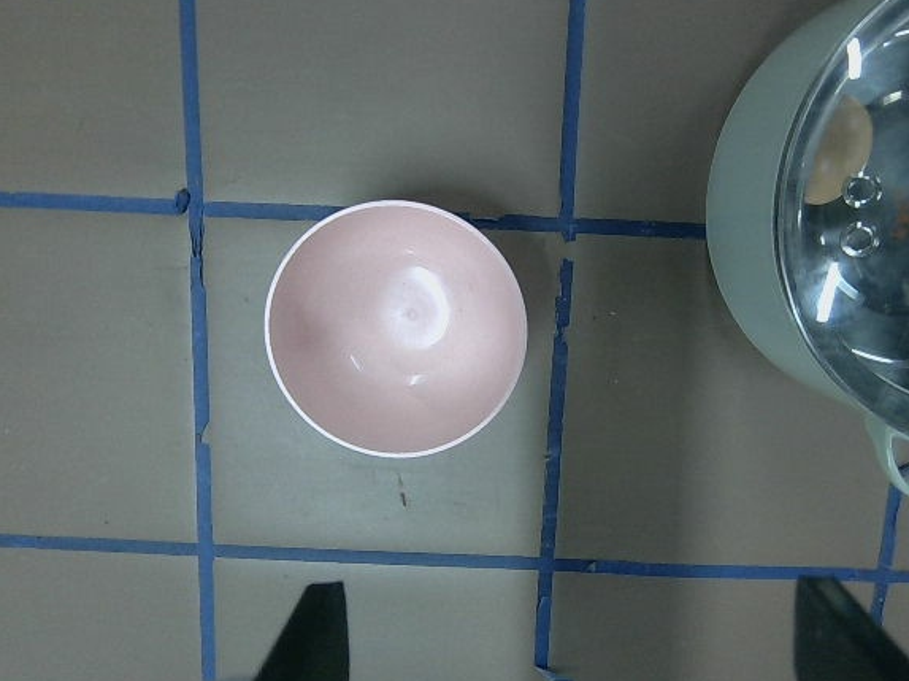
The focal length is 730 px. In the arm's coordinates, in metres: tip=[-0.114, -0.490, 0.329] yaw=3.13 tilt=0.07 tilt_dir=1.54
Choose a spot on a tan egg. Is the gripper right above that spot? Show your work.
Tan egg: at (844, 150)
Spot straight below the gripper: (528, 332)
Gap right in the image ~ 0.171 m
Gap up in the image ~ 0.110 m
Image right, in the arm's axes = (cos(yaw), sin(yaw)) = (cos(3.13), sin(3.13)) = (-1.000, 0.012)
Image up, in the arm's axes = (-sin(yaw), cos(yaw)) = (-0.012, -1.000)
Move = gap right * image right + gap up * image up = 0.171 * (-1.000, 0.012) + 0.110 * (-0.012, -1.000) = (-0.172, -0.108) m
Target = tip + move = (-0.114, -0.490) + (-0.172, -0.108) = (-0.286, -0.598) m
Distance to move = sqrt((-0.172)**2 + (-0.108)**2) = 0.203 m
Lined up (within 0.02 m)? 0.203 >= 0.02, so no
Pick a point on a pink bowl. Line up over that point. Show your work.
Pink bowl: at (397, 310)
Spot straight below the gripper: (528, 332)
Gap right in the image ~ -0.085 m
Gap up in the image ~ 0.017 m
Image right, in the arm's axes = (cos(yaw), sin(yaw)) = (cos(3.13), sin(3.13)) = (-1.000, 0.012)
Image up, in the arm's axes = (-sin(yaw), cos(yaw)) = (-0.012, -1.000)
Move = gap right * image right + gap up * image up = -0.085 * (-1.000, 0.012) + 0.017 * (-0.012, -1.000) = (0.085, -0.018) m
Target = tip + move = (-0.114, -0.490) + (0.085, -0.018) = (-0.029, -0.508) m
Distance to move = sqrt(0.085**2 + (-0.018)**2) = 0.087 m
Already lined up (within 0.02 m)? 0.087 >= 0.02, so no
